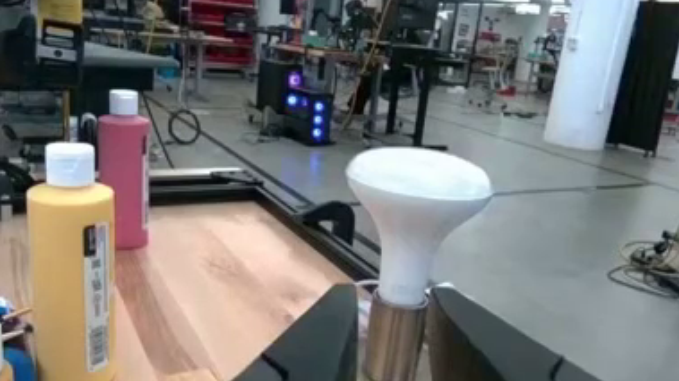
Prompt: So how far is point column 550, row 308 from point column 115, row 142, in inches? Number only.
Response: 97.7

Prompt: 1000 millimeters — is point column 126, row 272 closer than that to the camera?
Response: Yes.

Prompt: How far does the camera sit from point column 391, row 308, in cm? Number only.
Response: 38.8

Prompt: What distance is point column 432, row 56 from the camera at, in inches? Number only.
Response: 195.0

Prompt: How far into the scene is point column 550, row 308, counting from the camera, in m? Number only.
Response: 2.667

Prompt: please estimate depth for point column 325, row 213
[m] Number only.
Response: 0.715

